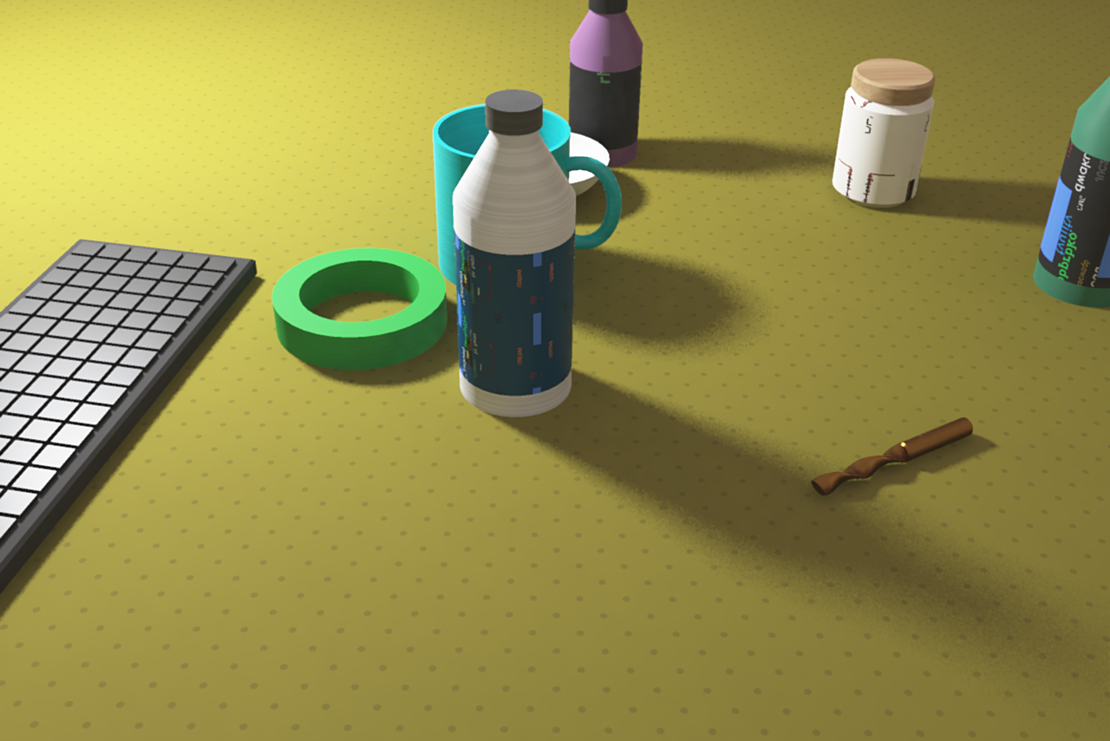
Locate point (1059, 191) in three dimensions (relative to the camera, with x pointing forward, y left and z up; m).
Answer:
(0.811, -0.331, 0.118)

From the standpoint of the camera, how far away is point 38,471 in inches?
25.33

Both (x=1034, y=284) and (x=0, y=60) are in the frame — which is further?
(x=0, y=60)

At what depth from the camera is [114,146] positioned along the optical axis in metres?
1.01

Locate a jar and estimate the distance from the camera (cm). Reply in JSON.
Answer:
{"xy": [884, 132], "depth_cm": 89.8}

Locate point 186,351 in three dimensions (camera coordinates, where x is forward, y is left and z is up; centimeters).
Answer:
(75.2, 22.5, 1.1)

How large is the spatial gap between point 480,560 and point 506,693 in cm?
8.6

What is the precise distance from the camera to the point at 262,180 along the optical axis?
96.4 cm

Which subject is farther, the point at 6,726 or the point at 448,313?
the point at 448,313

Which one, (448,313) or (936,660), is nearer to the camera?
(936,660)

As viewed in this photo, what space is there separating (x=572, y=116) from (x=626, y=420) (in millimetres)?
355

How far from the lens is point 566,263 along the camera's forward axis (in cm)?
67.6

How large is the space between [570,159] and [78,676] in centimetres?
43.4

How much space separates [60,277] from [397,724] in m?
0.43

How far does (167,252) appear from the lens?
834 millimetres

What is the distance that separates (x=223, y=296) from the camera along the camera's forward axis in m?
0.80

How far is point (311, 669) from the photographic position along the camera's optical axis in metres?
0.56

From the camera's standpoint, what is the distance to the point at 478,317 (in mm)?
684
